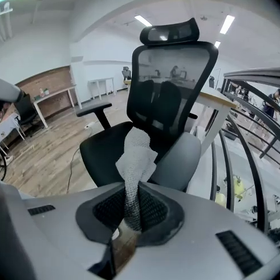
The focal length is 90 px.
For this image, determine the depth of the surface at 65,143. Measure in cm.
110.6
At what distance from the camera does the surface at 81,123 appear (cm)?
155.3
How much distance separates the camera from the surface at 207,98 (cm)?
38.4
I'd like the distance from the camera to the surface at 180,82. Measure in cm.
35.1
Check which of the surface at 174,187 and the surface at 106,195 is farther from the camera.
surface at 174,187
